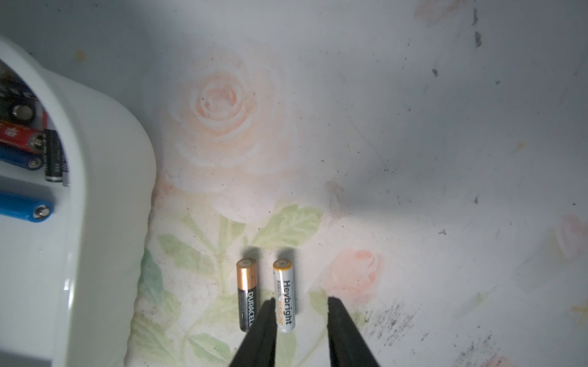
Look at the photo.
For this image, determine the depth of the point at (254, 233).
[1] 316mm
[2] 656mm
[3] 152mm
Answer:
[3] 152mm
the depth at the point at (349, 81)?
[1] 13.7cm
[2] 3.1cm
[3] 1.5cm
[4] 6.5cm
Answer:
[1] 13.7cm
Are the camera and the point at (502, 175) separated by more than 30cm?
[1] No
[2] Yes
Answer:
[1] No
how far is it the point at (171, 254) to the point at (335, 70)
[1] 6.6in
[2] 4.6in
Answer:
[1] 6.6in
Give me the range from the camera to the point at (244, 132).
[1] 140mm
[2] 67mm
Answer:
[1] 140mm
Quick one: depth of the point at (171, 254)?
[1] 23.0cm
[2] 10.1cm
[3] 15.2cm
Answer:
[3] 15.2cm
